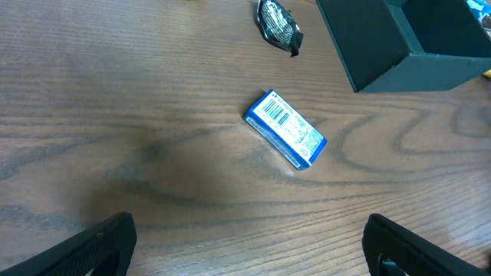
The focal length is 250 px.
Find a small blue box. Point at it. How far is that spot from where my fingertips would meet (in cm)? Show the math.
Where the fingertips would meet: at (245, 226), depth ~ 9.5 cm
Small blue box: at (273, 118), depth ~ 23.0 cm
Ahead = object depth - fingertip depth = 23.0 - 9.5 = 13.5 cm
Right of the fingertips ~ 2.5 cm
Down from the fingertips ~ -5.2 cm
Distance = sqrt(ahead**2 + right**2 + down**2) = sqrt(13.5**2 + 2.5**2 + (-5.2)**2) = 14.7 cm
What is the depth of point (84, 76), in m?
0.206
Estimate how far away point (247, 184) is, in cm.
22.1
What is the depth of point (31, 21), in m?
0.208
